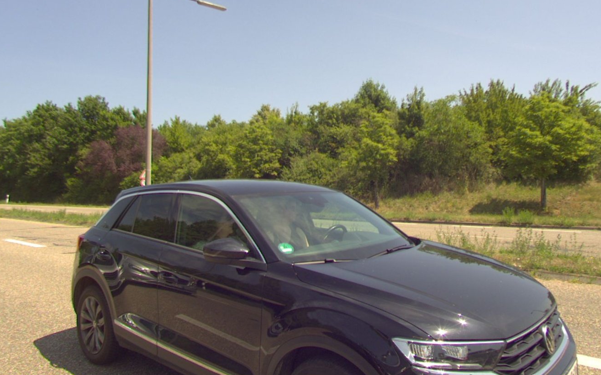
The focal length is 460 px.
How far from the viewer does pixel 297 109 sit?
41.6m

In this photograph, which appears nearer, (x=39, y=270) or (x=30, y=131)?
(x=39, y=270)

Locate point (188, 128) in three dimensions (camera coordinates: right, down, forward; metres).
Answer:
(-13.97, -7.24, 57.36)

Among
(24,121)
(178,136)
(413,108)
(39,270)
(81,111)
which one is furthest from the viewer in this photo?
(24,121)

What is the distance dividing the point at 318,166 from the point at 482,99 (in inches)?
512

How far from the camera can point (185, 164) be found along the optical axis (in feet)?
149

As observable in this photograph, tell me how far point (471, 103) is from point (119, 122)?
120ft

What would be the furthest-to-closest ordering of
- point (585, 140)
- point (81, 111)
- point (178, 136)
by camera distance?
point (81, 111) > point (178, 136) > point (585, 140)

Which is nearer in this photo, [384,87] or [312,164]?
[312,164]

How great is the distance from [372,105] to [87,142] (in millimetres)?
38083

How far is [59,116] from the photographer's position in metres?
57.0

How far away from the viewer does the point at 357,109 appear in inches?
1380

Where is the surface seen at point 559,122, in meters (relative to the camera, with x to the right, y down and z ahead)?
(13.46, -3.31, 23.32)

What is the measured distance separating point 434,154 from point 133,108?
3576 cm

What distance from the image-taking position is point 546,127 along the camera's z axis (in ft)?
80.9

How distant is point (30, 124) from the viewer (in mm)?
61259

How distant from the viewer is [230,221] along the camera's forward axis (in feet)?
11.1

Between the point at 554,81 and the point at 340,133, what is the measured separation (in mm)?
18064

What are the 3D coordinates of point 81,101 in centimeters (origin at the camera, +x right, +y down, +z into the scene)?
(-2787, -1071, 5838)

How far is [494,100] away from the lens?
31.3 metres

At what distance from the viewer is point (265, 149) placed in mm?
33284

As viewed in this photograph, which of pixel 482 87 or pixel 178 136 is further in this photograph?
pixel 178 136

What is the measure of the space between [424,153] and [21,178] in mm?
67832
